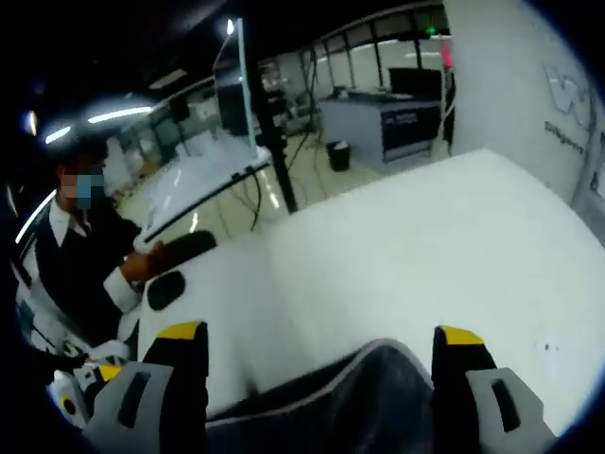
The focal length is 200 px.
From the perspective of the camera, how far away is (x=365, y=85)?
3203mm

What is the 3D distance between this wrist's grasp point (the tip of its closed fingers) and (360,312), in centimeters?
11.5

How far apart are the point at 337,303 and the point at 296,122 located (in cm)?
341.2

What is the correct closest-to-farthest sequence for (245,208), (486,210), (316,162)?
(486,210)
(245,208)
(316,162)

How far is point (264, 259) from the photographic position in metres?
0.32

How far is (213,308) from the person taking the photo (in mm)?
262

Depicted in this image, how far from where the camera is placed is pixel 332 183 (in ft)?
6.28

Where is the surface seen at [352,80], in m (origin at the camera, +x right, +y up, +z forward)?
(0.792, 3.431, 3.381)

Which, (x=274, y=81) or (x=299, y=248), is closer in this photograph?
(x=299, y=248)

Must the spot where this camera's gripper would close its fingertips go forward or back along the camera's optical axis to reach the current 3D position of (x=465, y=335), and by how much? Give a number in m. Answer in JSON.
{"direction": "back", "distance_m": 0.054}

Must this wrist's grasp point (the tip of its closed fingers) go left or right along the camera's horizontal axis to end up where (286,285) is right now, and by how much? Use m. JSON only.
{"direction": "left", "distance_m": 0.053}

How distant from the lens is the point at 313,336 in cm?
21.5

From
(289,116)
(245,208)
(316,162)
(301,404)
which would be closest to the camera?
(301,404)

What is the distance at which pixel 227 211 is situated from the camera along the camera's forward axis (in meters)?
1.83

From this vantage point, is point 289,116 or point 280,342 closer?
point 280,342

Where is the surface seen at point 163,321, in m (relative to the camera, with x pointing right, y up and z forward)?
(-0.267, -0.148, 0.249)

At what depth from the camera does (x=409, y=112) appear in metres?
1.58

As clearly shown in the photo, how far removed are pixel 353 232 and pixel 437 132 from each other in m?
2.38

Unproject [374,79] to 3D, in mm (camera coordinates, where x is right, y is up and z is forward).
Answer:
(1158, 3090, 2931)

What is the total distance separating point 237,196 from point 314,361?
2076 millimetres

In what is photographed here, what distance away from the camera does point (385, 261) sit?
0.28m

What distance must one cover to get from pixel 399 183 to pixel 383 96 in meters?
1.87

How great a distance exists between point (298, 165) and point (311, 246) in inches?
86.99

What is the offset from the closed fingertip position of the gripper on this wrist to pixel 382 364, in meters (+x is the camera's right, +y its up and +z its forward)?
(0.056, -0.076, 0.038)

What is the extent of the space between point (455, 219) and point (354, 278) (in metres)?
0.23

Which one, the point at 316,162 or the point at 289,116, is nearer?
the point at 316,162

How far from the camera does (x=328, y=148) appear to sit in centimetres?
194.8
